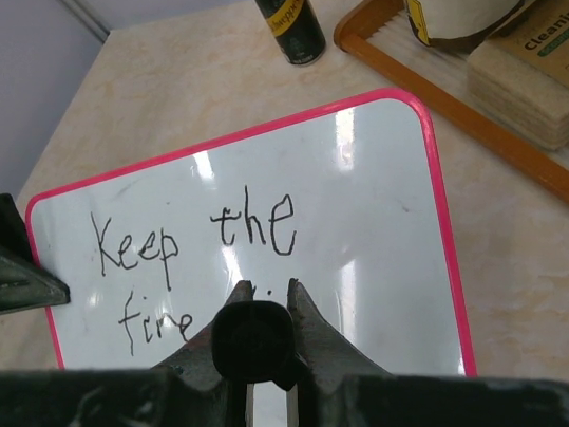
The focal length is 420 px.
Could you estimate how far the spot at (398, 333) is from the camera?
Approximately 24.3 centimetres
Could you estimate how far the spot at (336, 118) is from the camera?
Approximately 24.4 centimetres
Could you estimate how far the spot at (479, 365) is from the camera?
Approximately 30.8 centimetres
